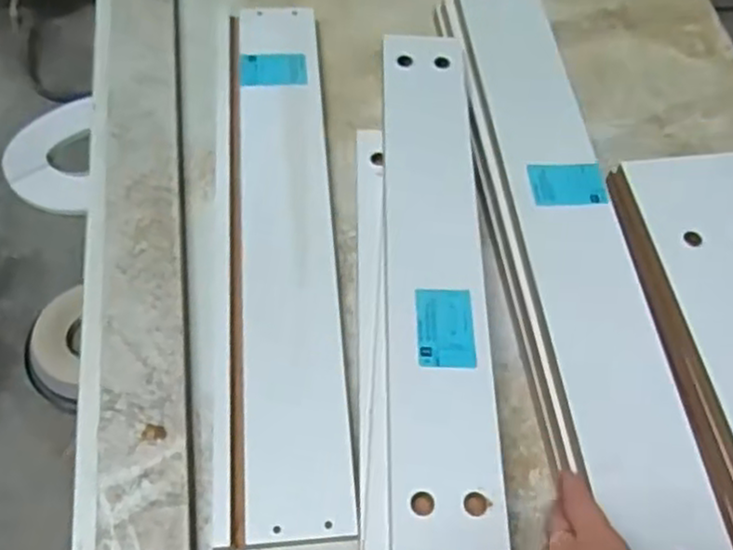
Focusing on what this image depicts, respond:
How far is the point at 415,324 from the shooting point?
1.645 feet

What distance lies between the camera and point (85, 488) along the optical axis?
1.557ft

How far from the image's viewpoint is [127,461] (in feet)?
1.562

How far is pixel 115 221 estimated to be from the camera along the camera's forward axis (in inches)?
22.30

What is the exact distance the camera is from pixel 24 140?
1.754 m

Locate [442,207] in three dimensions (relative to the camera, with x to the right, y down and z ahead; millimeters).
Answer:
(59, -52, 555)

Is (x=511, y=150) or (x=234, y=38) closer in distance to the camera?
(x=511, y=150)

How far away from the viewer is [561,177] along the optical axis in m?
0.572

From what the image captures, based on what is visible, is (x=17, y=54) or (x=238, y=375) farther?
(x=17, y=54)

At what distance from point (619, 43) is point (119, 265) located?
0.540 m

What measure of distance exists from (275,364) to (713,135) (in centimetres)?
46.5

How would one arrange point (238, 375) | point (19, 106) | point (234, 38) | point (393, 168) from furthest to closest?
point (19, 106) → point (234, 38) → point (393, 168) → point (238, 375)

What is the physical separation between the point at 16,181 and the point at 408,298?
1.507m

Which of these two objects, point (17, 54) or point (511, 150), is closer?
point (511, 150)

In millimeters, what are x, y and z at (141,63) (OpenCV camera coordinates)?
(-202, -190, 648)

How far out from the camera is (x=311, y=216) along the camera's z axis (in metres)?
0.583

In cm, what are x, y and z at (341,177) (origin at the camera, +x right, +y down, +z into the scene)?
(-2.1, -8.4, 62.1)

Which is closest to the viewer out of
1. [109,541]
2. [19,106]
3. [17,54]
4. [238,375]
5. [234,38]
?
[109,541]

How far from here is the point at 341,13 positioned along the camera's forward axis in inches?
28.75

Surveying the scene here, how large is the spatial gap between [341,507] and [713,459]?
0.255m

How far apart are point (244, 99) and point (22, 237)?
1.255m

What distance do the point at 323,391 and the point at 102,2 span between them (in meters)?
0.452

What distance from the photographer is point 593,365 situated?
1.771 ft
